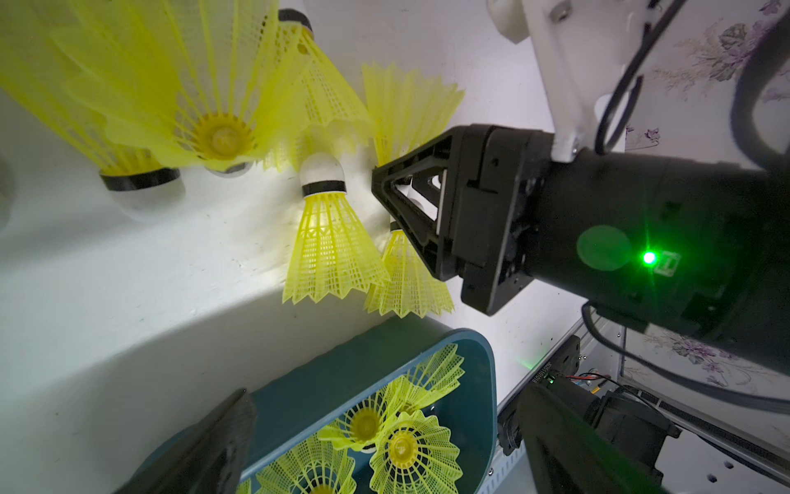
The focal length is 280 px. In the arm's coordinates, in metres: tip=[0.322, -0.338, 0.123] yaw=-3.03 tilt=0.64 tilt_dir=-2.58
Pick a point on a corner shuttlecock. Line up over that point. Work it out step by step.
Corner shuttlecock: at (355, 431)
Where the gripper would land: (299, 295)
Gap right in the image ≈ 0.023 m
Gap up in the image ≈ -0.089 m
Image right, in the arm's axes = (cos(yaw), sin(yaw)) = (cos(-3.03), sin(-3.03)) = (-0.994, -0.111)
Image up, in the arm's axes = (-sin(yaw), cos(yaw)) = (0.111, -0.994)
Move = gap right * image right + gap up * image up = 0.023 * (-0.994, -0.111) + (-0.089) * (0.111, -0.994) = (-0.033, 0.086) m
Goal = tip + move = (0.322, -0.338) + (-0.033, 0.086) = (0.289, -0.252) m
Distance to move = sqrt((-0.033)^2 + 0.086^2) = 0.092 m
Lined up already (within 0.02 m)? 0.092 >= 0.02, so no
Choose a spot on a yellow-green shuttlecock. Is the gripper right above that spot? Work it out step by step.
Yellow-green shuttlecock: at (412, 462)
Where the gripper would land: (299, 295)
Gap right in the image ≈ 0.070 m
Gap up in the image ≈ -0.137 m
Image right, in the arm's axes = (cos(yaw), sin(yaw)) = (cos(-3.03), sin(-3.03)) = (-0.994, -0.111)
Image up, in the arm's axes = (-sin(yaw), cos(yaw)) = (0.111, -0.994)
Move = gap right * image right + gap up * image up = 0.070 * (-0.994, -0.111) + (-0.137) * (0.111, -0.994) = (-0.085, 0.128) m
Goal = tip + move = (0.322, -0.338) + (-0.085, 0.128) = (0.237, -0.210) m
Distance to move = sqrt((-0.085)^2 + 0.128^2) = 0.154 m
Lined up (within 0.02 m)? 0.154 >= 0.02, so no
